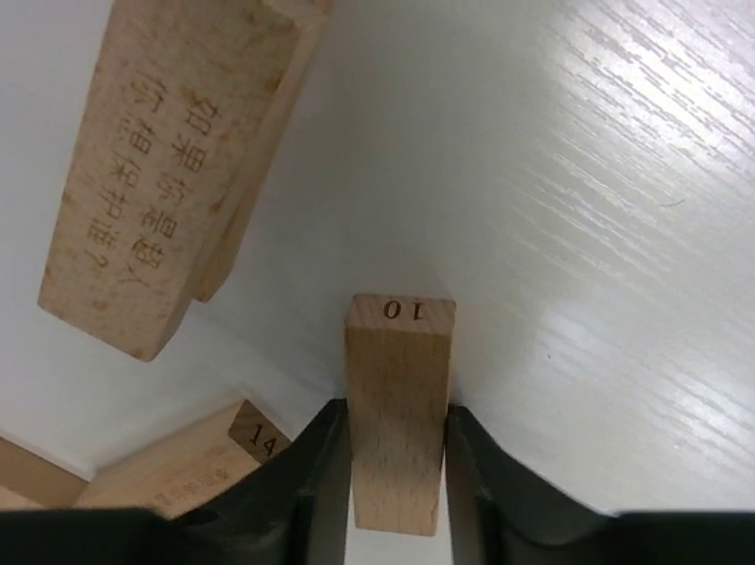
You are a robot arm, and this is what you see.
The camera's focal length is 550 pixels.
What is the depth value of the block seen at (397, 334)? approx. 12.0 cm
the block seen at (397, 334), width approx. 2.3 cm
